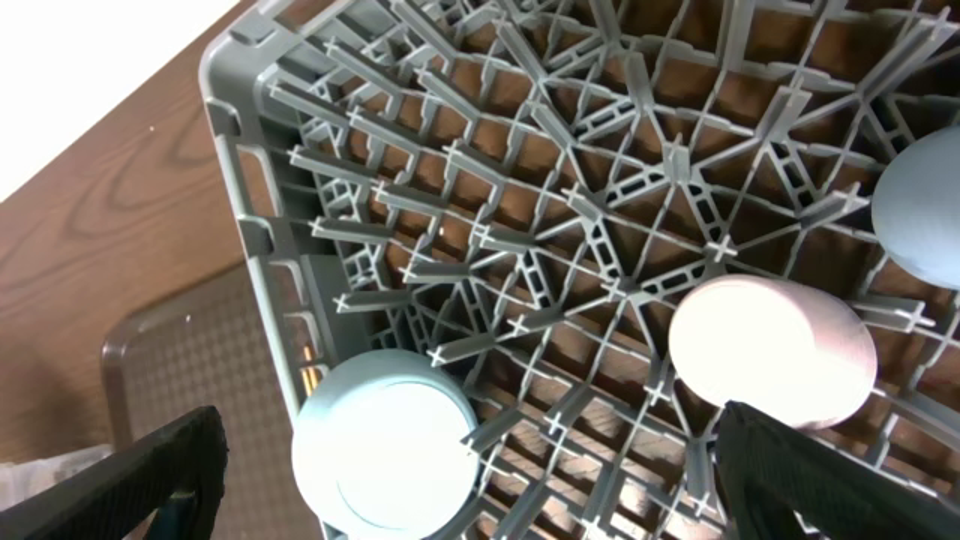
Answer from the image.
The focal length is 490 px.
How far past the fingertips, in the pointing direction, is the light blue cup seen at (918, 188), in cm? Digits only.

13.3

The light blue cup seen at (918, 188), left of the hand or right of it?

right

